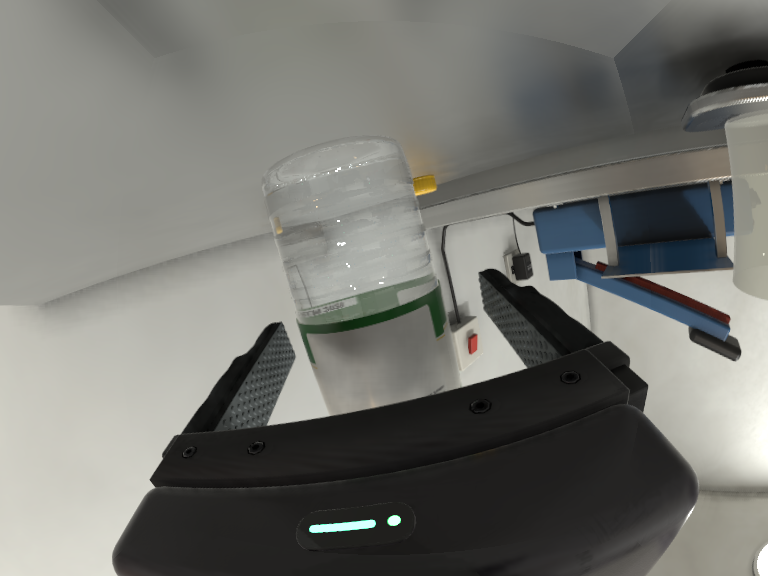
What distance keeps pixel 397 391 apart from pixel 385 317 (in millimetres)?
29

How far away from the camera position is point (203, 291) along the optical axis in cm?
35.8

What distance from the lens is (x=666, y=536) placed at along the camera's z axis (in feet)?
0.095

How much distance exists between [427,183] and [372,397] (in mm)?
202

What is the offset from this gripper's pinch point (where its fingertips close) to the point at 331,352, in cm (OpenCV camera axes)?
(-1.9, 0.8, -6.1)

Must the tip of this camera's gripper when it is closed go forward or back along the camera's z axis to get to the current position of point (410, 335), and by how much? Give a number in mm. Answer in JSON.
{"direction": "back", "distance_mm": 63}

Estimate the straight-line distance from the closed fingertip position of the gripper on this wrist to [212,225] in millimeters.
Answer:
134

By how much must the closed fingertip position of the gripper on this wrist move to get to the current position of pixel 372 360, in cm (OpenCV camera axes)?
(-0.4, 1.0, -6.5)

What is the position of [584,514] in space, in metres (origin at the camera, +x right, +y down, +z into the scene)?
(0.028, 0.031, 0.034)

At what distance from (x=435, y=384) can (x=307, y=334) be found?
0.177 feet

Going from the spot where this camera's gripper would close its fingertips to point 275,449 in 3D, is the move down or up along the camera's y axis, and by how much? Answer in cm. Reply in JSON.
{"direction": "down", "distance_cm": 2.0}

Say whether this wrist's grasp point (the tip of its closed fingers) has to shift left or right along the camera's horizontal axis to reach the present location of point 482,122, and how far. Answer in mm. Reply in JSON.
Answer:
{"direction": "right", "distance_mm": 43}

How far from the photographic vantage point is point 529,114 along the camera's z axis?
0.418 feet

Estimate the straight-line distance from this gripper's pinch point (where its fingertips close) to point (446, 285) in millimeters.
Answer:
490

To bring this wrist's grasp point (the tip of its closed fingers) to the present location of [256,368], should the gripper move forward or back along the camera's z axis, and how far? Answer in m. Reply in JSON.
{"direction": "back", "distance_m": 0.045}

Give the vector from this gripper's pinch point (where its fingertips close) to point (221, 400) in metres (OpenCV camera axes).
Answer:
(-0.060, 0.026, -0.073)

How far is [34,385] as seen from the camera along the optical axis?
210 mm

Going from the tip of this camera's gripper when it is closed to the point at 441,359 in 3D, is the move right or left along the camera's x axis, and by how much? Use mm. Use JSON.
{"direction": "right", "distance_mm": 23}

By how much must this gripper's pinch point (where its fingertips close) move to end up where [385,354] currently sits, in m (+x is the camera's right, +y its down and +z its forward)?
(0.001, 0.008, -0.065)

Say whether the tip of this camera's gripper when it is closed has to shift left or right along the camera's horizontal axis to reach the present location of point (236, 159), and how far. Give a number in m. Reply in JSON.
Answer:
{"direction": "left", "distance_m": 0.048}
